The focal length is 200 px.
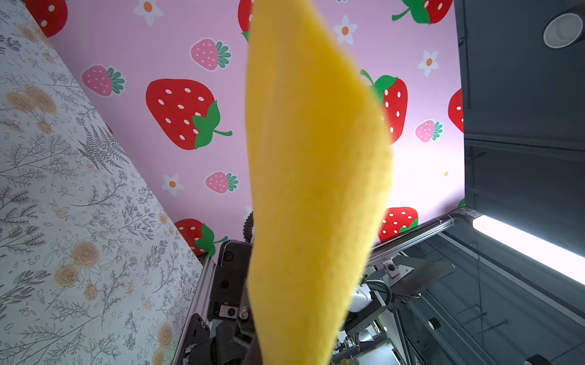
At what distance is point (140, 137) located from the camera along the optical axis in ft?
1.814

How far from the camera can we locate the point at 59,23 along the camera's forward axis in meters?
0.463

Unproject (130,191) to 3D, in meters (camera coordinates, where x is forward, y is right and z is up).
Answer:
(0.468, -0.352, 0.000)

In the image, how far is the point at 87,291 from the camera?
0.298 m

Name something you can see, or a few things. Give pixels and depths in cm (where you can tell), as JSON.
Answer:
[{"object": "paper napkin", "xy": [310, 189]}, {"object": "light strip", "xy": [522, 243], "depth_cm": 56.0}, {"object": "wall", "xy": [421, 164], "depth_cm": 68.2}]

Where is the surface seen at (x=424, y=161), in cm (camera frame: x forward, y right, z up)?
(67.9, 46.7, 9.4)

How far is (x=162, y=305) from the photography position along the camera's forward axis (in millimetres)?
422

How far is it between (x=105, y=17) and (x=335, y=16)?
54.4 cm

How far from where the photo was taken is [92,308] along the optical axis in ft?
0.971

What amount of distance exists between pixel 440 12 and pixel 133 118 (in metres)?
0.854

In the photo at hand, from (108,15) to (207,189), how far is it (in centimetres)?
43.9

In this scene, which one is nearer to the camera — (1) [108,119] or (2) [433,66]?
(1) [108,119]

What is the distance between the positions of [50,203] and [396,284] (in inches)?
33.99

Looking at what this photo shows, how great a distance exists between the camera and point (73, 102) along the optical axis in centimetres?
41.5

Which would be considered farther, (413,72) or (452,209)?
(452,209)

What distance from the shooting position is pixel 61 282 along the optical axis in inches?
10.76

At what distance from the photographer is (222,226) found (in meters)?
0.670

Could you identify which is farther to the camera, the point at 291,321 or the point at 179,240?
the point at 179,240
